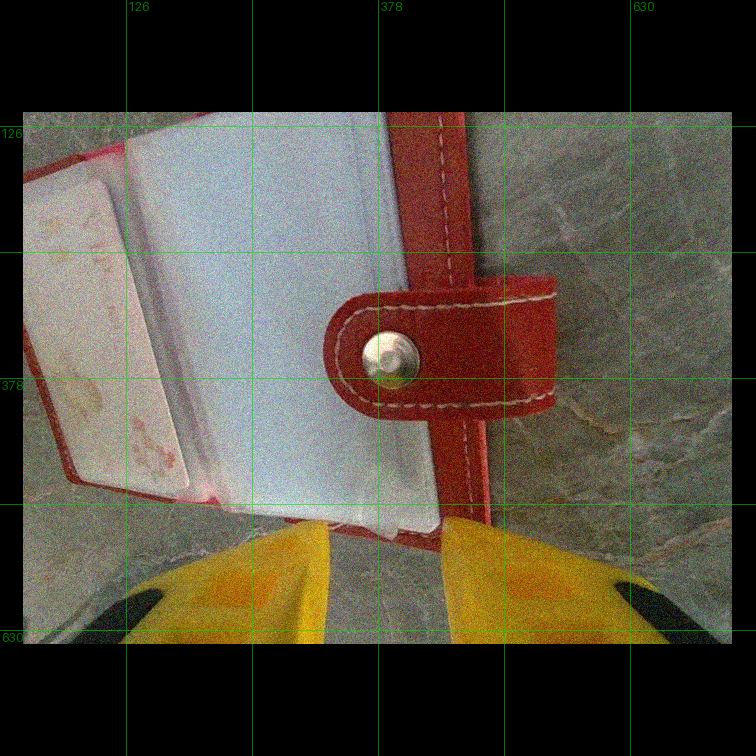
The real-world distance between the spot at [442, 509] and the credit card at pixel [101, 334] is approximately 107 mm.
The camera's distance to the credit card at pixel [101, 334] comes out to 124 mm.
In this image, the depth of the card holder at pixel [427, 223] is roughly 79 mm.
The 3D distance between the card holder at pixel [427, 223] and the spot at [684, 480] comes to 67 mm.
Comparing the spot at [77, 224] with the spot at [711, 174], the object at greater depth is the spot at [77, 224].
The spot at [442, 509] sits 99 mm from the camera.
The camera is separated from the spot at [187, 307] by 110 mm.
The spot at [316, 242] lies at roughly 90 mm from the camera.
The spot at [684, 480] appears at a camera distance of 79 mm.
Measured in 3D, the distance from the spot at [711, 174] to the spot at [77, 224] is 140 mm.
